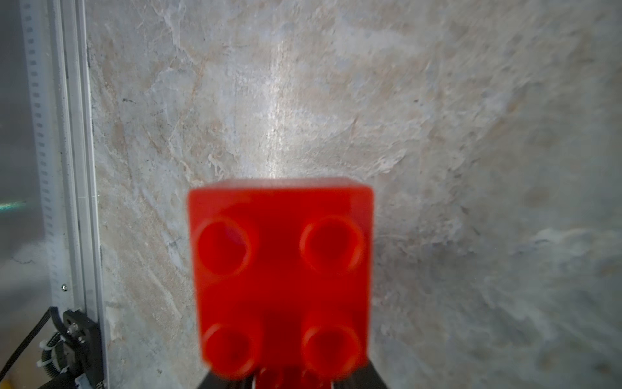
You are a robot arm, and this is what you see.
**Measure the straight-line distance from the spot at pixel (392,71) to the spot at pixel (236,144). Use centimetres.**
10.3 centimetres.

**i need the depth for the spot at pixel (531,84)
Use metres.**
0.089 metres.

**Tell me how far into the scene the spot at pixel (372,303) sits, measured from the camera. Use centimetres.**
12.8 centimetres.

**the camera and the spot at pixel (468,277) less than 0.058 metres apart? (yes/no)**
No.

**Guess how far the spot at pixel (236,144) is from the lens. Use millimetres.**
153 millimetres.

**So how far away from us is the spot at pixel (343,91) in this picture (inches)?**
4.7 inches.

